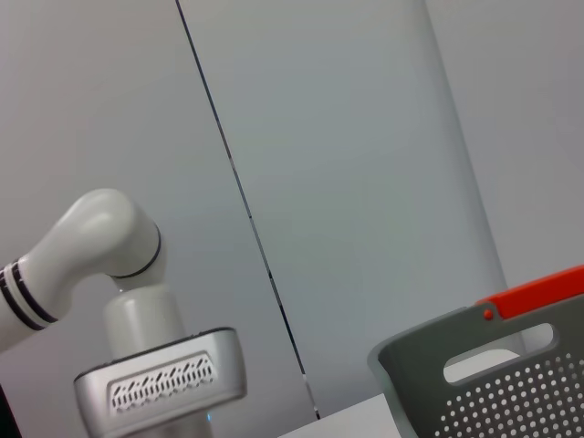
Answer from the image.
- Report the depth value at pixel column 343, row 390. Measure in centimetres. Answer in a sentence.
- Pixel column 343, row 390 has a depth from the camera of 85.8 centimetres.
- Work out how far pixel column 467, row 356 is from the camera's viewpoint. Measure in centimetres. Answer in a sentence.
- The distance from the camera to pixel column 467, row 356 is 86.3 centimetres.
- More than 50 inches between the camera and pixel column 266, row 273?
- No.
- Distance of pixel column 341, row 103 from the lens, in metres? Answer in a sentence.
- In camera coordinates, pixel column 341, row 103 has a depth of 0.802 metres.
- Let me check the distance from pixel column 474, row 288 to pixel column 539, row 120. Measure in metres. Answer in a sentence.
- The 3D distance between pixel column 474, row 288 and pixel column 539, row 120 comes to 0.295 metres.
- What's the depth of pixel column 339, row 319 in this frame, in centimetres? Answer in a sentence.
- The range from the camera to pixel column 339, row 319 is 84.6 centimetres.
